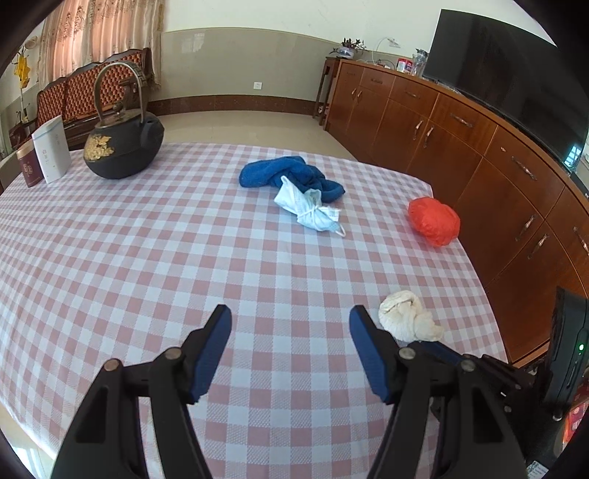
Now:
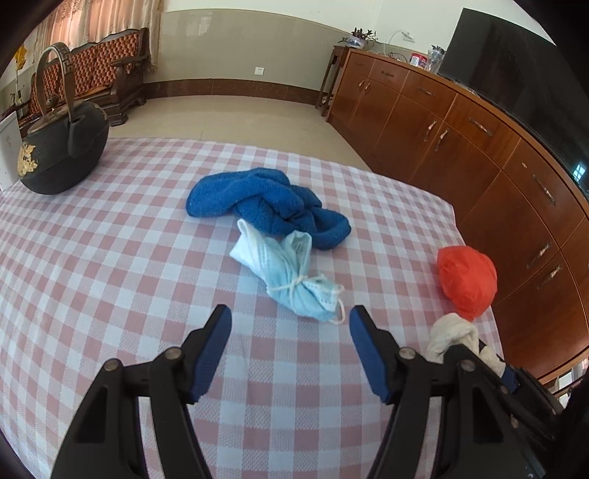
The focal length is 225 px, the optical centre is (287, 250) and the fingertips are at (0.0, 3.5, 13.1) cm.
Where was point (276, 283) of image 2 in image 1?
[303, 210]
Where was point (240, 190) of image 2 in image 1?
[277, 166]
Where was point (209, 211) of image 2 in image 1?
[256, 181]
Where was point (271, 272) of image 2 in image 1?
[301, 203]
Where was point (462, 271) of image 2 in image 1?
[422, 209]
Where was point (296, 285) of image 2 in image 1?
[315, 210]
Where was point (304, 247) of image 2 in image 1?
[317, 196]
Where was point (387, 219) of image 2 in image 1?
[371, 189]
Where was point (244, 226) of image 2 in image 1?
[285, 179]
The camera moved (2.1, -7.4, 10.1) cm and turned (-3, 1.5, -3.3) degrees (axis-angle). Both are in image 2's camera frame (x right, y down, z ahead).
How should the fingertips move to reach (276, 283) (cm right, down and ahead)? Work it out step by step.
Same point in image 1: (303, 210)
Lens distortion: small
Corrected for the turn = (303, 210) rotated by (3, -1.5, 3.3) degrees = (300, 199)
Parallax in y = 199 − 283 = -84 px
Pixels from centre = 199 − 250 = -51 px
Depth = (focal length × move down − pixels from centre × move ahead) / parallax = (225 × (-7.4) − (-51) × 10.1) / (-84) = (-1665 − (-515.1)) / (-84) = -1149.9 / (-84) = 13.7 cm
Right of the camera = (x − centre x) × depth / focal length = (276 − 287) × 13.7 / 225 = -0.7 cm
Down from the camera = (y − centre y) × depth / focal length = (283 − 250) × 13.7 / 225 = 2.0 cm
Offset = (right, down, depth) − fingertips = (-0.7, 2.0, 13.7) − (0.0, 3.5, 13.1) = (-0.7, -1.5, 0.6) cm
Between the fingers? maybe
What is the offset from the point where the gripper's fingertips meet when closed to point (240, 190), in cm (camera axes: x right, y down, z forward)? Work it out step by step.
Same point in image 1: (277, 166)
Lens distortion: too large to triangulate
Depth by eye ≈ 15.5 cm
Right of the camera ≈ -3.4 cm
Down from the camera ≈ -4.3 cm
Offset = (right, down, depth) − fingertips = (-3.4, -4.3, 15.5) − (0.0, 3.5, 13.1) = (-3.4, -7.8, 2.4) cm
Between the fingers? no
